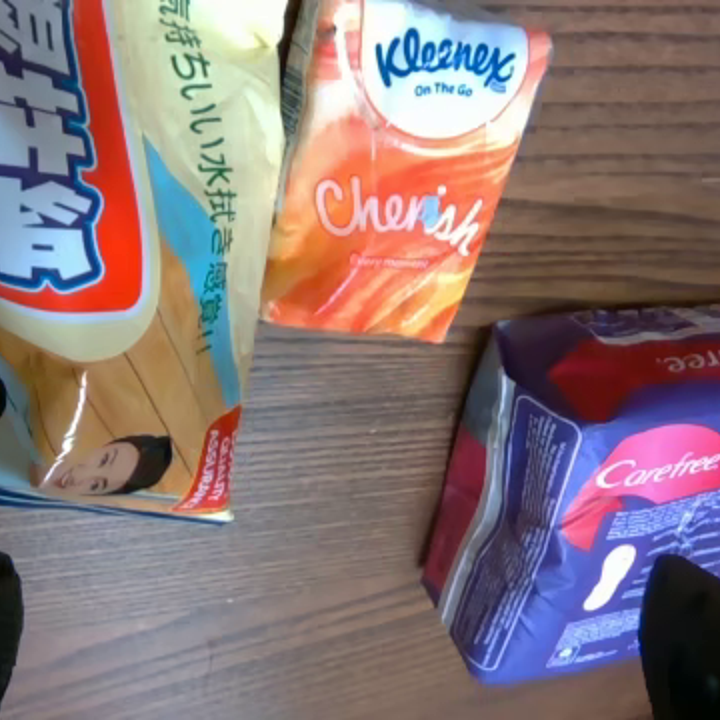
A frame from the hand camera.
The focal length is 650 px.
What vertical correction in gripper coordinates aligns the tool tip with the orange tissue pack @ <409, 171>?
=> Up by 4.8cm.
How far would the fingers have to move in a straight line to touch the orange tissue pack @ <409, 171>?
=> Approx. 8.7cm.
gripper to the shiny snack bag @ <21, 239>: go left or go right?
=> Left.
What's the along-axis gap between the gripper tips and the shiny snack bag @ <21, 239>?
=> Approx. 2.0cm.
